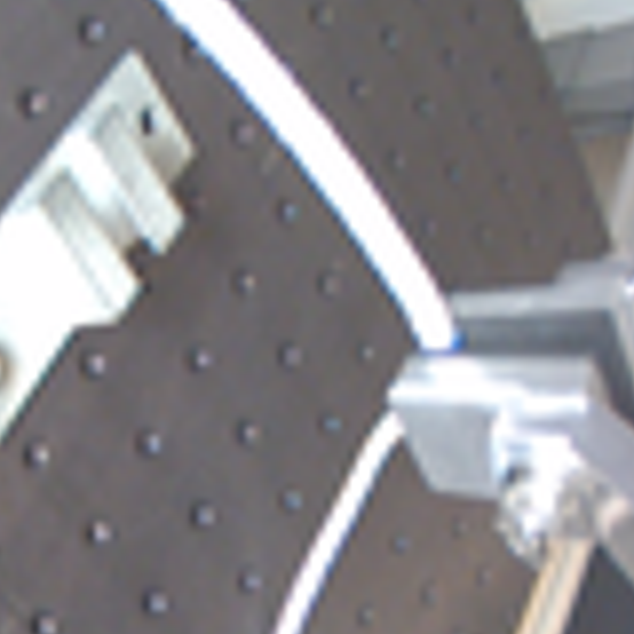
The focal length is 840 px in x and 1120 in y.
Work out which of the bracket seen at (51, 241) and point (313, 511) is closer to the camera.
The bracket seen at (51, 241).
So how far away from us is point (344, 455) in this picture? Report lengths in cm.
30.1 centimeters.
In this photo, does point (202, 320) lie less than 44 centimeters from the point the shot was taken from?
Yes.
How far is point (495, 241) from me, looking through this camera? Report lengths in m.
0.362 meters.
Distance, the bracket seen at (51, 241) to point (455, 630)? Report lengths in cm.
21.7 centimeters.
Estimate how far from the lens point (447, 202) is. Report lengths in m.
0.341 meters.
